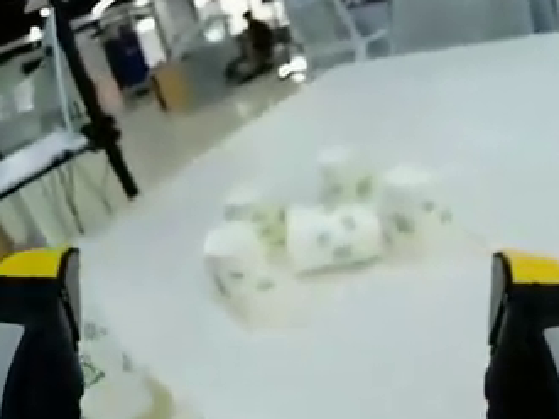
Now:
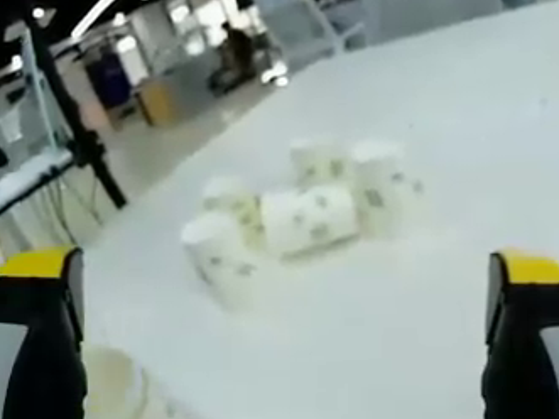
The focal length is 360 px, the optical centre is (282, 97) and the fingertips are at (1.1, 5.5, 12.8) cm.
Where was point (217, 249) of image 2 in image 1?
[240, 263]
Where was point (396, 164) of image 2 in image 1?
[426, 192]
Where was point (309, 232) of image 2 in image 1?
[332, 251]
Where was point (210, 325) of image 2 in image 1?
[226, 339]
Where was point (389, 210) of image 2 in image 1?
[417, 237]
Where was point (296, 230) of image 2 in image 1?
[319, 249]
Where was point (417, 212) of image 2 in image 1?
[445, 241]
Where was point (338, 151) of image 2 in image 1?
[366, 170]
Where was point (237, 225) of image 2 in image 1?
[258, 238]
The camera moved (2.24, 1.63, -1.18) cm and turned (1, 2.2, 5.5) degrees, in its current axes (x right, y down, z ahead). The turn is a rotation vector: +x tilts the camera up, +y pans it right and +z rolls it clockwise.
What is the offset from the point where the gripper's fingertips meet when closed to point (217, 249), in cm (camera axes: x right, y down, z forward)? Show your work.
In image 1: (240, 263)
Lens distortion: too large to triangulate
Estimated depth ≈ 27.3 cm
Right of the camera ≈ -5.3 cm
Down from the camera ≈ 12.4 cm
Offset = (right, down, depth) − fingertips = (-5.3, 12.4, 27.3) − (1.1, 5.5, 12.8) = (-6.4, 6.9, 14.5) cm
Between the fingers? no
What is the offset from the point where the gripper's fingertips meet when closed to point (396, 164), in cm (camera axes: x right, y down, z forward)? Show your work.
In image 1: (426, 192)
Lens distortion: too large to triangulate
Estimated depth ≈ 28.5 cm
Right of the camera ≈ 9.5 cm
Down from the camera ≈ 5.6 cm
Offset = (right, down, depth) − fingertips = (9.5, 5.6, 28.5) − (1.1, 5.5, 12.8) = (8.4, 0.1, 15.7) cm
Between the fingers? no
